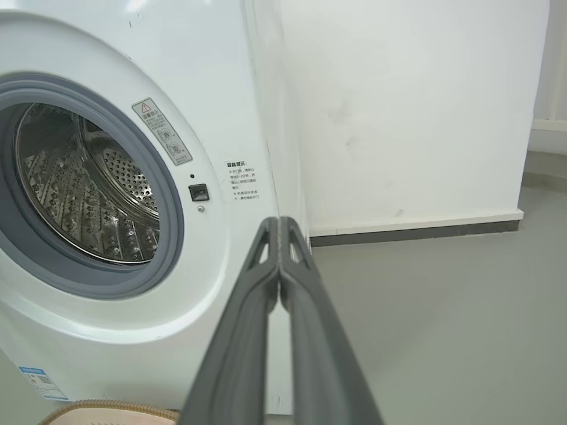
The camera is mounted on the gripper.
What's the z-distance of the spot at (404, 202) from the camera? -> 0.962 meters
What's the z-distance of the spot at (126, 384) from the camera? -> 0.550 meters
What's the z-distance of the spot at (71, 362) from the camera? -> 0.534 meters
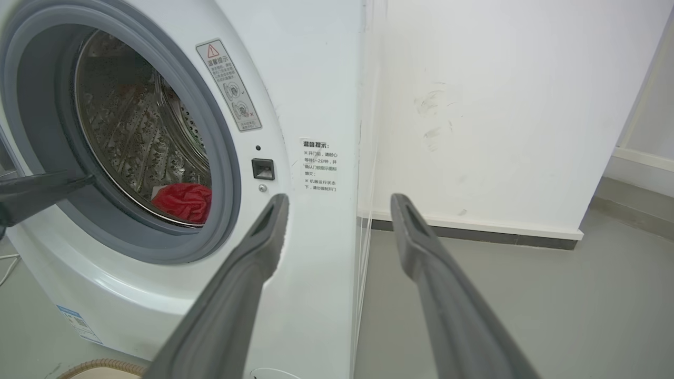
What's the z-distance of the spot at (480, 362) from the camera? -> 0.053 meters
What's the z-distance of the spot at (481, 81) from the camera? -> 0.699 meters
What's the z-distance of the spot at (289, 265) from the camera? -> 0.295 meters
